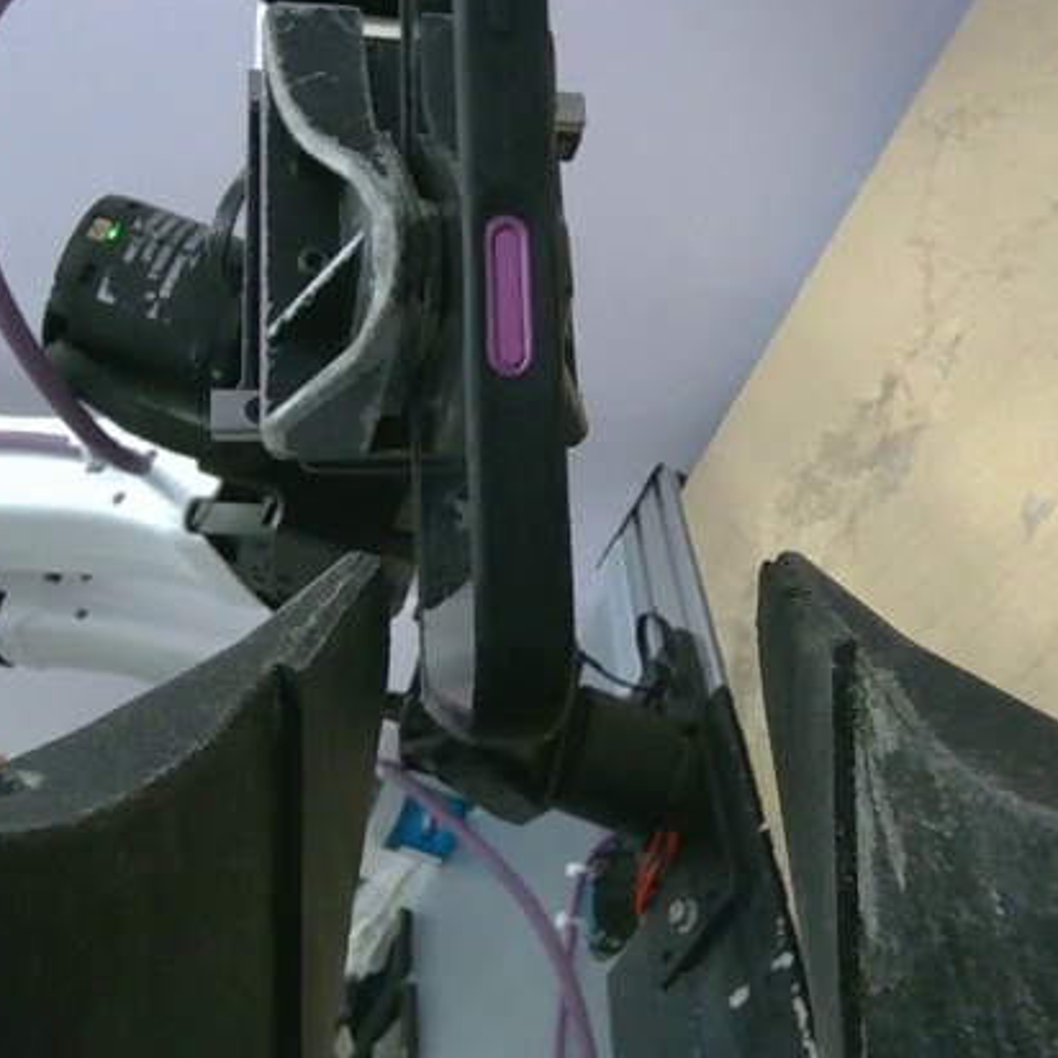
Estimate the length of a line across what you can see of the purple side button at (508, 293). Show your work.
Physical size ~ 1.9 cm
Endpoints: (506, 216), (511, 375)
Size in the image = sqrt((511 - 506)**2 + (375 - 216)**2) = 159 px
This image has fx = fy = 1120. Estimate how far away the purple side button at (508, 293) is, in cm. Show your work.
Depth = focal length * physical size / size in the image = 1120 * 1.9 / 159 = 13.4 cm
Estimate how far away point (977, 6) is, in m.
0.63
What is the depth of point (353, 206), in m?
0.22
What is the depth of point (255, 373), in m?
0.24
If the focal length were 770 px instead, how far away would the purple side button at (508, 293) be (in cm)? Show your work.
Depth = focal length * physical size / size in the image = 770 * 1.9 / 159 = 9.2 cm
